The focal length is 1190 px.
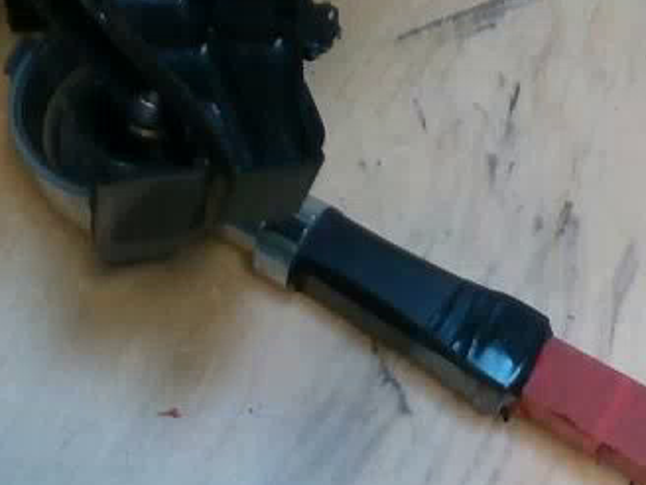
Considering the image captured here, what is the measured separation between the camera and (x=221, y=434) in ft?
1.06

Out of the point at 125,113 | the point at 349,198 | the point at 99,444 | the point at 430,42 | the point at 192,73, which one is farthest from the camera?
the point at 430,42

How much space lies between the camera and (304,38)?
247 mm

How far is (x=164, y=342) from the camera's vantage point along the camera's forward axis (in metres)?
0.33

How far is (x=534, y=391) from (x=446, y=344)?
0.03 meters

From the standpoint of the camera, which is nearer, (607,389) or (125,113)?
(125,113)

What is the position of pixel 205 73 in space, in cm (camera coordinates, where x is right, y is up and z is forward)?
(-2.3, 3.3, 23.4)

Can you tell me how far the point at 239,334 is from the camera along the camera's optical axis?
33.7 centimetres

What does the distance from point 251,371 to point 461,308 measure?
6.1 cm

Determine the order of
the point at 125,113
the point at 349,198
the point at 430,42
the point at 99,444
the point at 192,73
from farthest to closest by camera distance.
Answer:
the point at 430,42, the point at 349,198, the point at 99,444, the point at 125,113, the point at 192,73

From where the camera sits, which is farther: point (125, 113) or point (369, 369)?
point (369, 369)

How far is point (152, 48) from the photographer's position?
23.4 centimetres

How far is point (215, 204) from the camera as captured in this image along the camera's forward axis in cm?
24.2

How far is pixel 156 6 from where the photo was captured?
0.24 metres

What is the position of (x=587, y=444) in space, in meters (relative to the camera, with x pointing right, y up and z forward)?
(0.072, -0.055, 0.322)

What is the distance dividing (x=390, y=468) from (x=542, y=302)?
0.231 feet

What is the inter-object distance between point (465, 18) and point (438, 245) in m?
0.09

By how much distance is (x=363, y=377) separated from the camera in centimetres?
33.5

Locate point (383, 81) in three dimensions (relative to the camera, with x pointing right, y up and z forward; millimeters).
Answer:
(19, 52, 384)

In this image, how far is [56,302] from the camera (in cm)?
33.5

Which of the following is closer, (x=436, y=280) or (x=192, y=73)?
(x=192, y=73)

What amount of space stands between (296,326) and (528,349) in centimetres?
6.7

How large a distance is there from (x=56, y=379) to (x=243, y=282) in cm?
5.9
